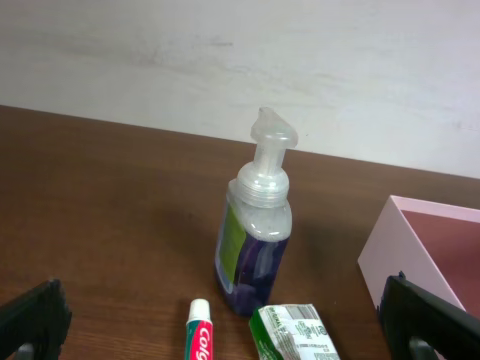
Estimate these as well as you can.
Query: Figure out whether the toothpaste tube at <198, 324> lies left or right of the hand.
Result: Left
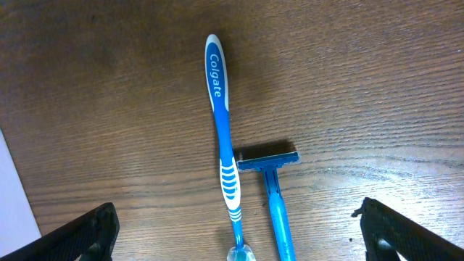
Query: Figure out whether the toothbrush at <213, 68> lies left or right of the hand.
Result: Left
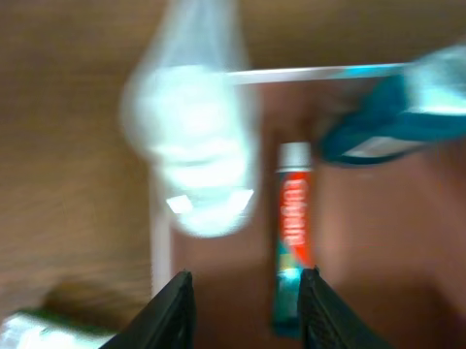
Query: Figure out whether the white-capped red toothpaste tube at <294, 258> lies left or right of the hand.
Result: Right
